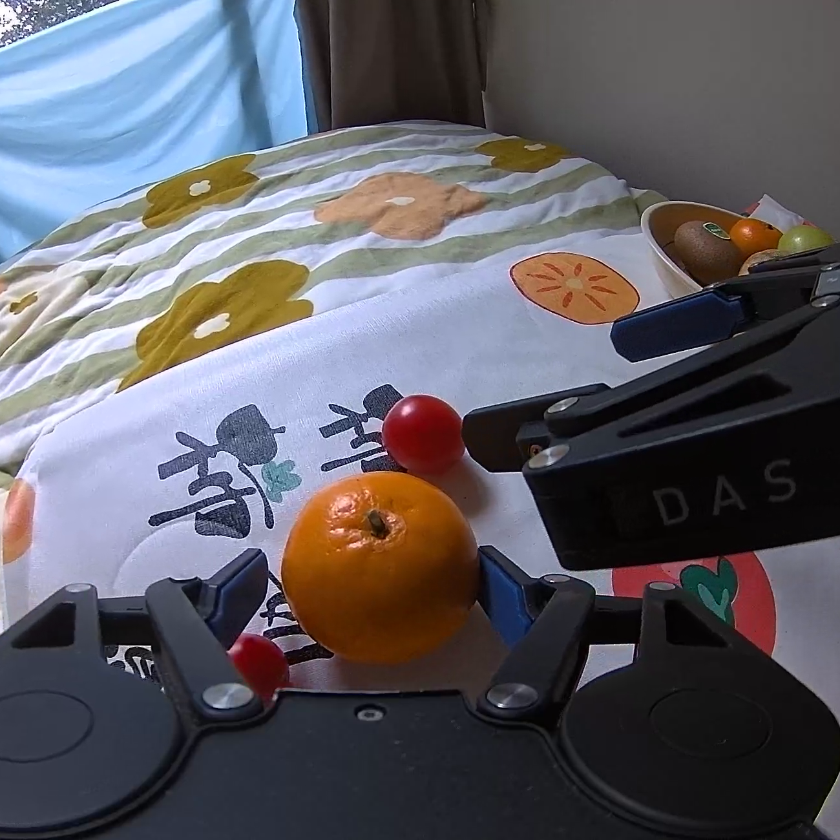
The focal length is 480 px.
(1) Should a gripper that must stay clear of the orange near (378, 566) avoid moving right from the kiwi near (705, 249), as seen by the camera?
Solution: no
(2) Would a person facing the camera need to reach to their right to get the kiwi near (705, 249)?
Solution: no
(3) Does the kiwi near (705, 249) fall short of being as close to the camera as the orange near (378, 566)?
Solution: yes
